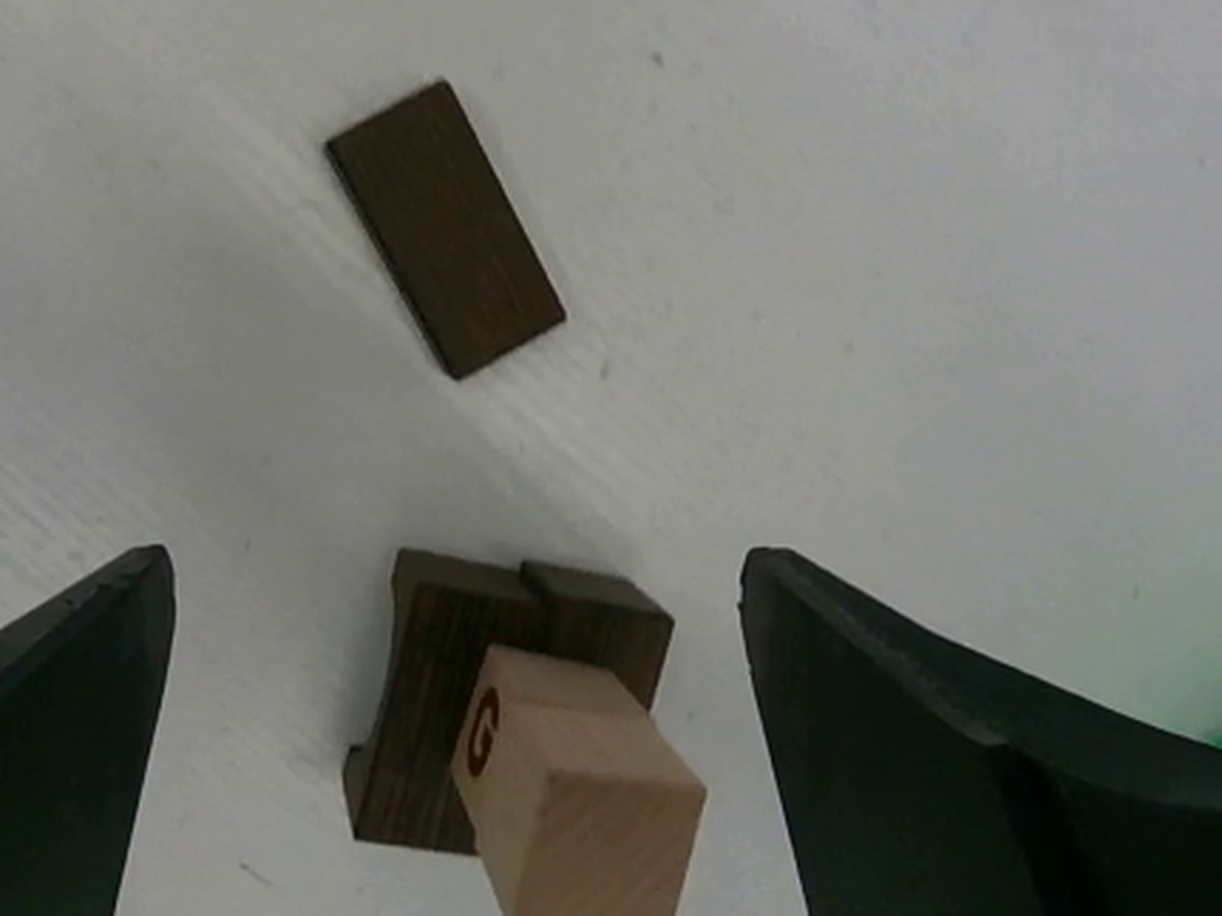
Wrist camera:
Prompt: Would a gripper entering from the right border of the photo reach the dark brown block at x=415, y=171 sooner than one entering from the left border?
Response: no

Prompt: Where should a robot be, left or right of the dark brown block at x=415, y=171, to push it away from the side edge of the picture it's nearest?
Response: left

